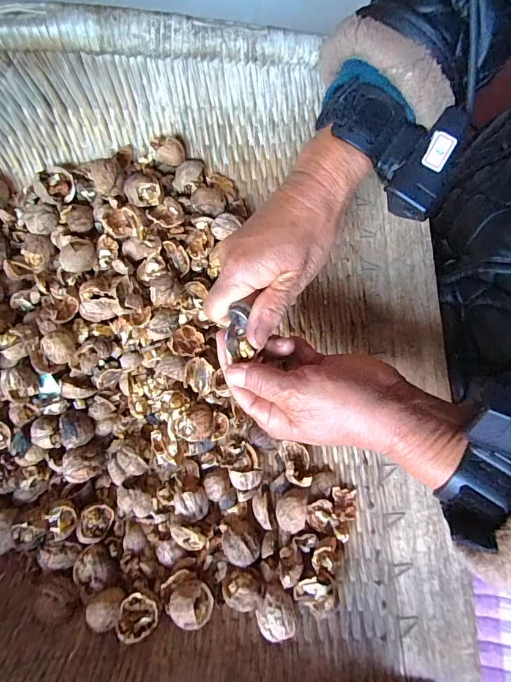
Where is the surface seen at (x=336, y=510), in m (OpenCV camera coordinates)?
(0.066, 0.134, 0.330)

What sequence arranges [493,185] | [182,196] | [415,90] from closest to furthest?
[415,90]
[493,185]
[182,196]

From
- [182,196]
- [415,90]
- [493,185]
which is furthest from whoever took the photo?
[182,196]

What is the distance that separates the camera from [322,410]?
0.242 meters

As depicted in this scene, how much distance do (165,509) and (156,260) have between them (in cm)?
23.1

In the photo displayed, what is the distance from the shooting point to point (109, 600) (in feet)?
1.121

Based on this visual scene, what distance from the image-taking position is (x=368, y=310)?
12.81 inches

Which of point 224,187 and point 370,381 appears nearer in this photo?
point 370,381

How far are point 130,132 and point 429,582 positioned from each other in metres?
0.461

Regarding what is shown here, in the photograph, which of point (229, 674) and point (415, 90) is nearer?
point (415, 90)

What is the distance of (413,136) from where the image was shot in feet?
0.841

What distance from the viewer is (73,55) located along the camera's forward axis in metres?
0.302

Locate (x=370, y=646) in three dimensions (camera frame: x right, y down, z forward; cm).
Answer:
(8.6, 22.6, 31.7)

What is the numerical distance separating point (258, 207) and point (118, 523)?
331 millimetres

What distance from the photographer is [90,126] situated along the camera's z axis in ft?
1.183

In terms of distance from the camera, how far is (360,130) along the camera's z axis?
24.0cm

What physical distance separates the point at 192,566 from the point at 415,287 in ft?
0.994

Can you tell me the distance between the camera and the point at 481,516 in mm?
225

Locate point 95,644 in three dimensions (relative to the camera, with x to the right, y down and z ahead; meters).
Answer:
(-0.132, 0.247, 0.343)

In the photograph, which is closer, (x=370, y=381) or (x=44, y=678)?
(x=370, y=381)

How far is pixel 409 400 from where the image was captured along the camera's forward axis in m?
0.245

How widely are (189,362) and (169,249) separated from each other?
4.13 inches
